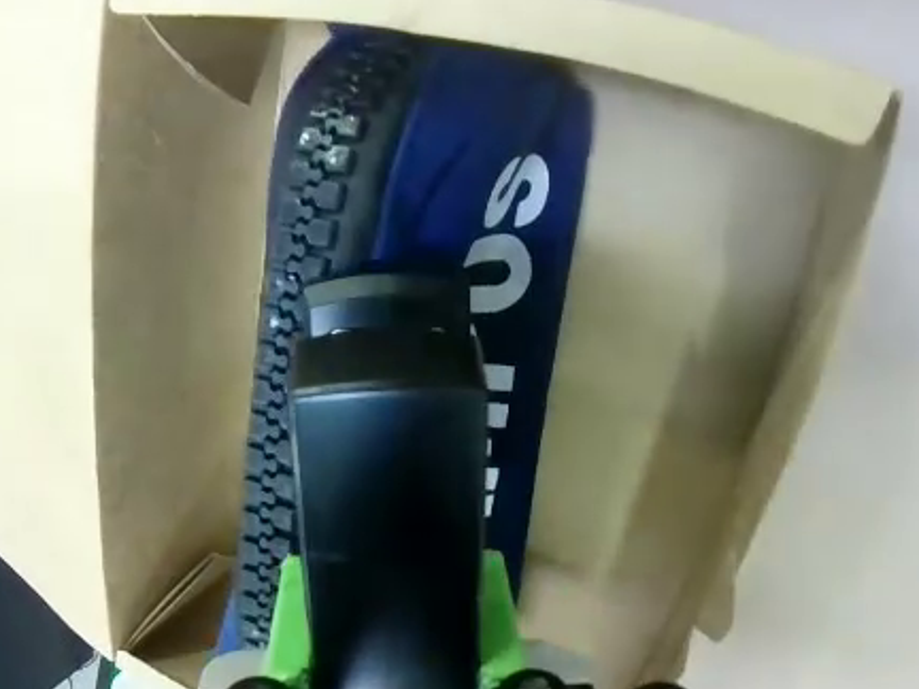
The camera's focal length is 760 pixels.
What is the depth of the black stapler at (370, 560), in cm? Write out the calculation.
True size ≈ 2.6 cm
Opposite edges: (303, 560), (481, 560)
Size in pixels = 481 - 303 = 178 px
Depth = focal length × true size / size in pixels = 760 × 2.6 / 178 = 11.1 cm
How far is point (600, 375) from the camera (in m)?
0.23
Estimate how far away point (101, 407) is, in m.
0.23
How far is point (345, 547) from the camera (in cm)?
10.6
